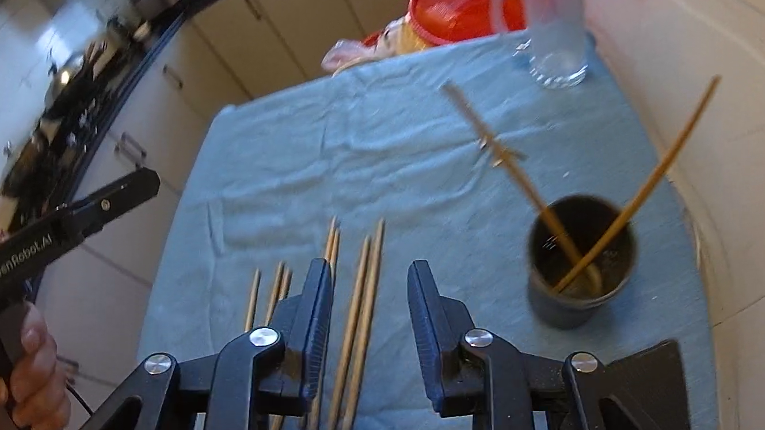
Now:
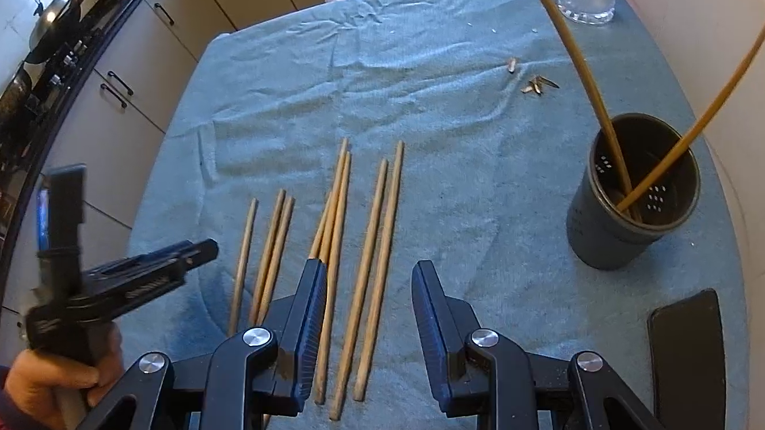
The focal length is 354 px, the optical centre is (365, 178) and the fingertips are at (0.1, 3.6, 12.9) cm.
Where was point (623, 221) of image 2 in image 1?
[563, 298]
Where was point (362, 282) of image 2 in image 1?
[348, 342]
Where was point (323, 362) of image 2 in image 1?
[316, 408]
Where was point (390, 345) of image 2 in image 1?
[371, 397]
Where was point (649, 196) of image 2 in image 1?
[603, 260]
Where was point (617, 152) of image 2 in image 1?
[560, 233]
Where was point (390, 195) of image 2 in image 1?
[372, 267]
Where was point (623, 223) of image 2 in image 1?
[563, 300]
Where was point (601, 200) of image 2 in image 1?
[540, 282]
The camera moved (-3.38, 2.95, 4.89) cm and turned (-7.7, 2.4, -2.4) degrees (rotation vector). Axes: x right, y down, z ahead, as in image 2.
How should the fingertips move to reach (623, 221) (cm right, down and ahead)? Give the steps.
Match in image 1: (563, 298)
Lens distortion: too large to triangulate
Depth by eye ≈ 15.9 cm
Right of the camera ≈ 14.5 cm
Down from the camera ≈ 2.4 cm
From the fingertips = (right, down, depth) - fingertips = (14.5, 2.4, 15.9) - (0.1, 3.6, 12.9) = (14.4, -1.2, 3.0) cm
Between the fingers? no
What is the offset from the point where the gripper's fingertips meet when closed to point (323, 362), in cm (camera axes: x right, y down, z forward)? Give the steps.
Match in image 1: (316, 408)
Lens distortion: too large to triangulate
Depth by eye ≈ 26.2 cm
Right of the camera ≈ -3.4 cm
Down from the camera ≈ 15.2 cm
From the fingertips = (right, down, depth) - fingertips = (-3.4, 15.2, 26.2) - (0.1, 3.6, 12.9) = (-3.5, 11.6, 13.3) cm
Between the fingers? no
